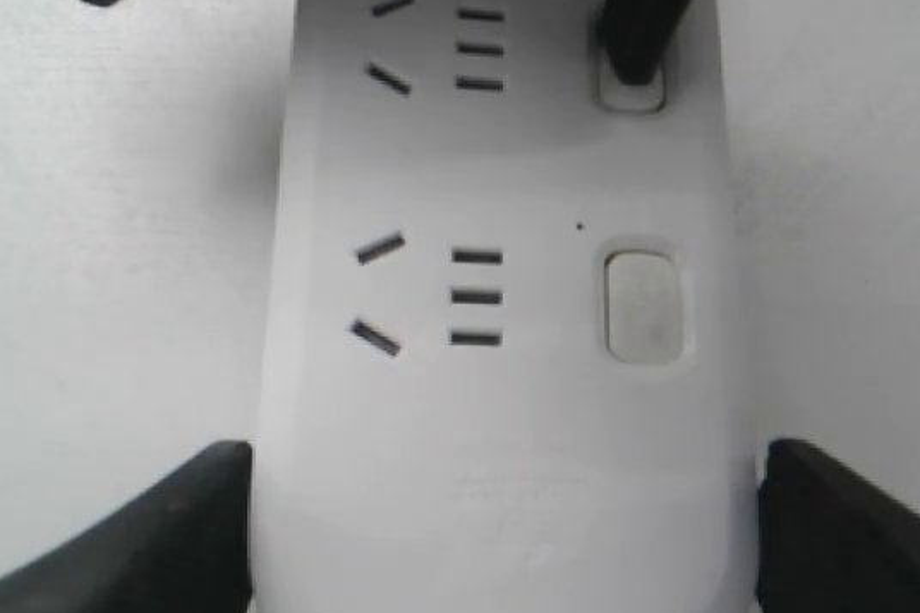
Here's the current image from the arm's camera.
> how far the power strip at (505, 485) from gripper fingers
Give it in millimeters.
12 millimeters.
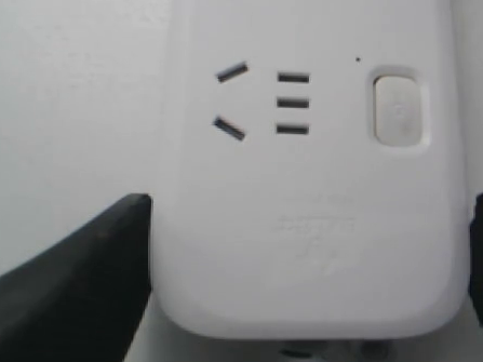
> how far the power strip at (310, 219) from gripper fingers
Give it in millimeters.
13 millimeters.
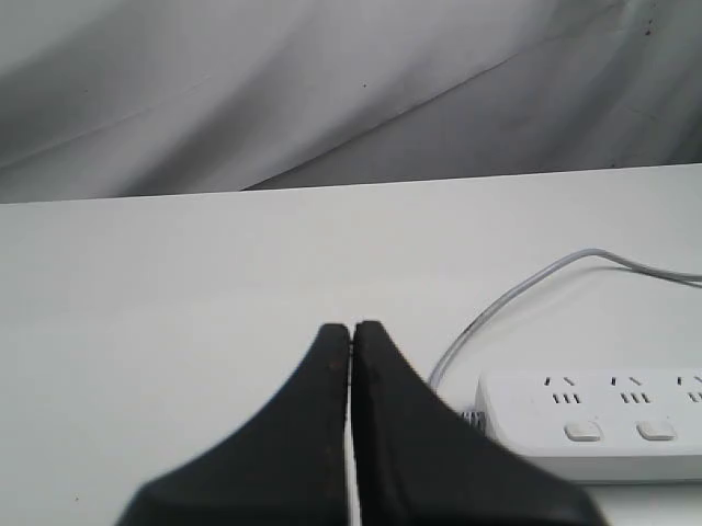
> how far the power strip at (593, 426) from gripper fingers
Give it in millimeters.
246 millimeters.
